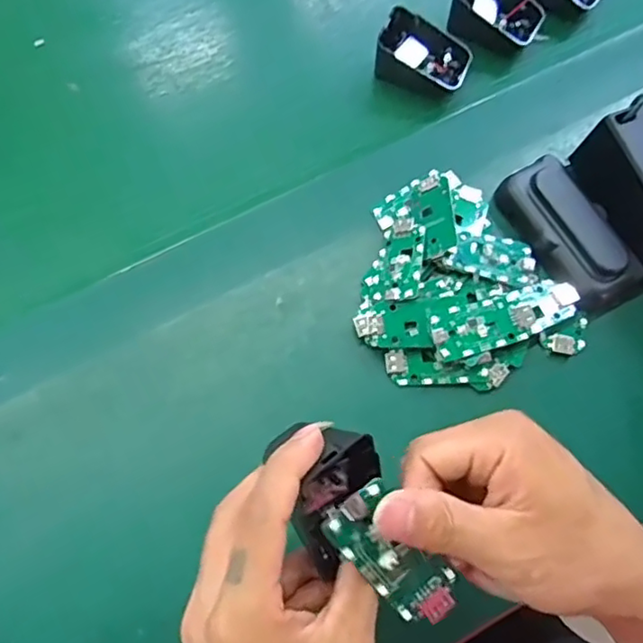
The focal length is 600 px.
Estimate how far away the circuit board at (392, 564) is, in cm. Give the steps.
Edges: (346, 499), (441, 620)
Physical span ≈ 6.4 cm
Apparent span = √((441 − 346)² + (620 − 499)²) = 154 px
Distance from the camera = focal length × physical span ÷ apparent span = 600 × 6.4 ÷ 154 = 24.9 cm
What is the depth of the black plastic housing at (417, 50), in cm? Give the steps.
Edges: (378, 37), (464, 80)
Physical span ≈ 7.3 cm
Apparent span = √((464 − 378)² + (80 − 37)²) = 96 px
Distance from the camera = focal length × physical span ÷ apparent span = 600 × 7.3 ÷ 96 = 45.6 cm
